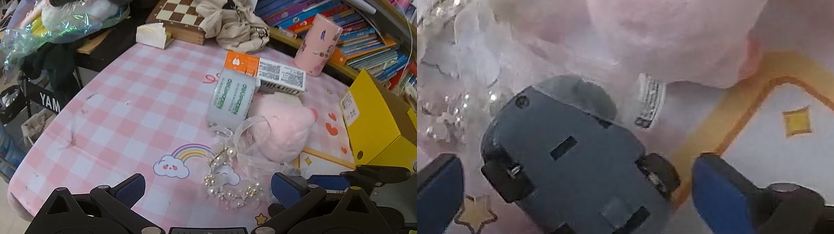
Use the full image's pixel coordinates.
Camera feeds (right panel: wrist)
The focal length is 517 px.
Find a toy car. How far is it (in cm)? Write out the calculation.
Location: (577, 175)
Opposite edges: (531, 219), (628, 129)
Span in pixels = sqrt((628 - 531)**2 + (219 - 129)**2) = 132 px
True span ~ 4.0 cm
Distance from the camera = focal length * true span / span in pixels = 517 * 4.0 / 132 = 15.7 cm
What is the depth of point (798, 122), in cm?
19.5
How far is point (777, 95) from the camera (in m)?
0.20
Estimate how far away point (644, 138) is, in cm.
19.8
